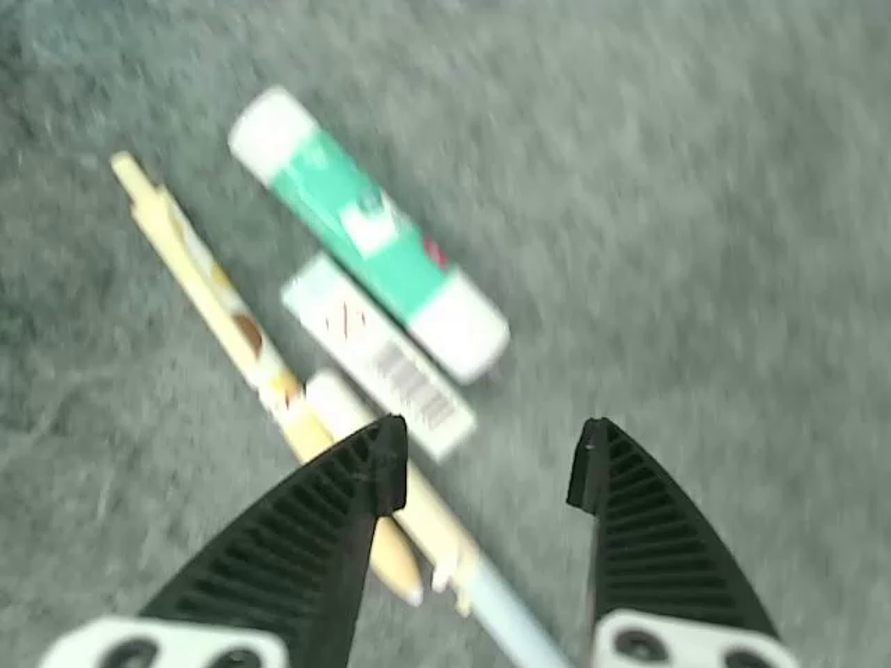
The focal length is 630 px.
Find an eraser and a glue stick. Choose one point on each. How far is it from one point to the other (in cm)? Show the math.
Eraser: at (373, 355), depth ≈ 16.6 cm
Glue stick: at (365, 230), depth ≈ 15.9 cm
Offset across the image ≈ 3.2 cm
Depth offset = 16.6 − 15.9 = 0.7 cm
Distance = √(offset across the image² + depth offset²) = √(3.2² + 0.7²) = 3.3 cm
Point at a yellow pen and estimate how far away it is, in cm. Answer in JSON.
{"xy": [224, 298], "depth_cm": 16.7}
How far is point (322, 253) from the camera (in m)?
0.175
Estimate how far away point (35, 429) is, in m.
0.178
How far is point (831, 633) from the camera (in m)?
0.214
